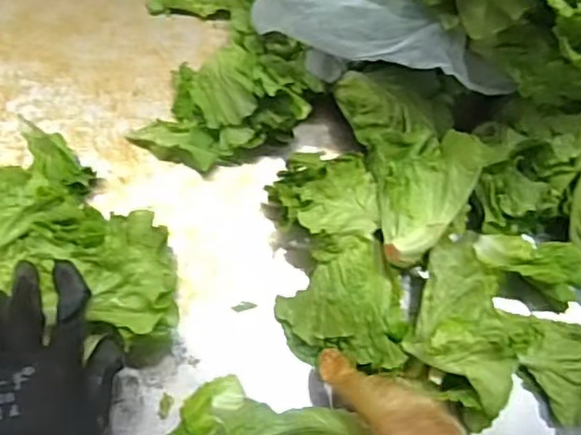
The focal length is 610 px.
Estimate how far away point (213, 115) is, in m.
0.478
